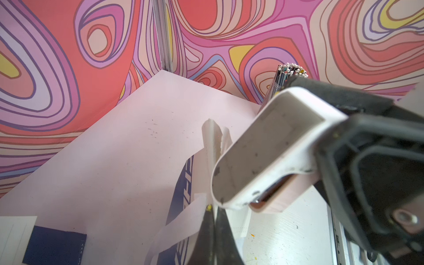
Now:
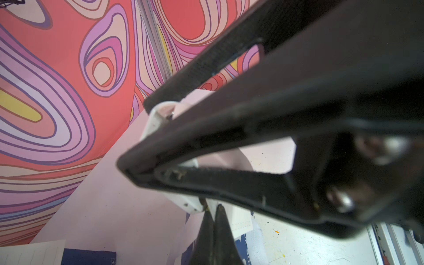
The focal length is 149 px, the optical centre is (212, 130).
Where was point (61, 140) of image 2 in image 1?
[38, 104]
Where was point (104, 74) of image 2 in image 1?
[100, 42]
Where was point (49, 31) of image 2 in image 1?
out of view
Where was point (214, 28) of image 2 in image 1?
[225, 25]
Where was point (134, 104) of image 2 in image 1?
[127, 82]
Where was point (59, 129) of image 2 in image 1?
[39, 92]
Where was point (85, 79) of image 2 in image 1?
[78, 43]
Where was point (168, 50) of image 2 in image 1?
[172, 35]
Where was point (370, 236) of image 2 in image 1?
[331, 249]
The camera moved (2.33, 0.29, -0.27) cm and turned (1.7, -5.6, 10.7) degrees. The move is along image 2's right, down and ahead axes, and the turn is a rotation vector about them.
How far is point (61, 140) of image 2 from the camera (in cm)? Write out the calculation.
Same point in image 1: (38, 104)
Lens distortion: small
Corrected for the turn = (38, 104) rotated by (-1.7, 5.6, -10.7) degrees = (68, 139)
Shift in x = 68 − 61 = 7 px, too small to triangulate
Estimated depth ≈ 38.7 cm
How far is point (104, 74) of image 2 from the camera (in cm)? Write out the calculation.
Same point in image 1: (100, 42)
Lens distortion: small, but non-square pixels can throw off triangulation
Estimated depth ≈ 46.4 cm
